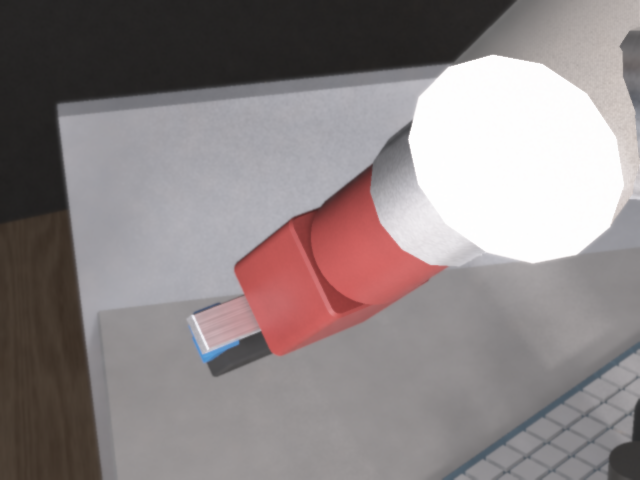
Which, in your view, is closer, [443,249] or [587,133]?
[587,133]

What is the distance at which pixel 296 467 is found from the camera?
41.70 inches

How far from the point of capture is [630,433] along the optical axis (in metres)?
1.050

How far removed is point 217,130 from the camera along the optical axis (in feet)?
3.818

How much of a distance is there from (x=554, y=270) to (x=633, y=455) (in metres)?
0.461

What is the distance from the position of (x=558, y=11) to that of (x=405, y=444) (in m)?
0.634

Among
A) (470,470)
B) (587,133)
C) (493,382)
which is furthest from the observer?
(493,382)

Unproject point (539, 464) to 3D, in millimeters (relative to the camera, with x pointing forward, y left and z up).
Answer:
(1032, -132, -135)

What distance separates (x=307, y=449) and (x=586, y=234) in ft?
2.076

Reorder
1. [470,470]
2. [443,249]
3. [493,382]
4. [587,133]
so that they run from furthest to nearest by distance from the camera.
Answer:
[493,382], [470,470], [443,249], [587,133]

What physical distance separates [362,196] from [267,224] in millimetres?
664

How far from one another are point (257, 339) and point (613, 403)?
469 mm

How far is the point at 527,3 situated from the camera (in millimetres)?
484

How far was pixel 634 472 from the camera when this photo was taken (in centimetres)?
78.2

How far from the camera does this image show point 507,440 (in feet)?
3.455

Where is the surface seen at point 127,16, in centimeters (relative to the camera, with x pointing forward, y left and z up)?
(301.8, 33.9, 39.3)

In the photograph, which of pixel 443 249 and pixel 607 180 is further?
pixel 443 249

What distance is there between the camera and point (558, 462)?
40.51 inches

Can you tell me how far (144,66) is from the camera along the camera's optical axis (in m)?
3.076

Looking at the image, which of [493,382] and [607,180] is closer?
[607,180]

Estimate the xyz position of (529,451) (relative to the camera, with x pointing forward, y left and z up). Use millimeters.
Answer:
(1038, -127, -128)

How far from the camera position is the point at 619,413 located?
1.068 m

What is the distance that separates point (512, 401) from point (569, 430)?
0.199ft
